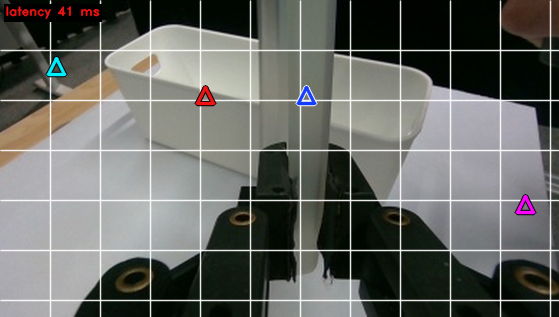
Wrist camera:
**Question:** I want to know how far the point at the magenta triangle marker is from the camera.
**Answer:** 28.0 centimetres

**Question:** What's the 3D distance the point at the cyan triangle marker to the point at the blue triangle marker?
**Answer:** 220.6 centimetres

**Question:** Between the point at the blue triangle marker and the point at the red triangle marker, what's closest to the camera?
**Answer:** the point at the blue triangle marker

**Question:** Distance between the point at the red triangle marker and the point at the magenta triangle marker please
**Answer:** 29.4 centimetres

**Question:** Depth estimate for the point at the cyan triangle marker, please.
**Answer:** 177.0 centimetres

